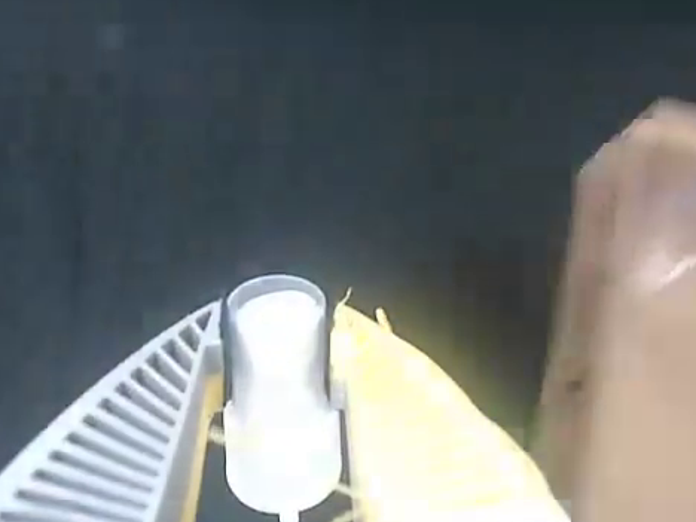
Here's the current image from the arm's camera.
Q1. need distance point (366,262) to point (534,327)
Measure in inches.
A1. 3 inches.

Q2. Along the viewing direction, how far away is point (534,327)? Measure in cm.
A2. 28 centimetres.

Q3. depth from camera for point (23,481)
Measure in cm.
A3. 8 centimetres.

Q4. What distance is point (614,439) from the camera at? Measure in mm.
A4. 223 millimetres.

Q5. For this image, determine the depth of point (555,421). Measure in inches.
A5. 10 inches.

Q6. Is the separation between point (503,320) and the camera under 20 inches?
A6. Yes.

